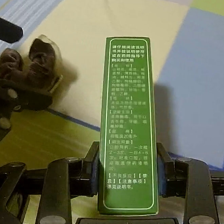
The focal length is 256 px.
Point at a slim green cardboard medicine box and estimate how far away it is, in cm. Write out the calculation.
Location: (127, 124)
Endpoints: (101, 125), (155, 127)
Span in the image = sqrt((155 - 101)^2 + (127 - 125)^2) = 54 px
Physical span: about 2.7 cm
Distance = focal length * physical span / span in the image = 256 * 2.7 / 54 = 12.8 cm
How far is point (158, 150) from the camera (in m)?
0.120
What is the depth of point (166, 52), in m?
0.243
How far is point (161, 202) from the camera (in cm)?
15.6
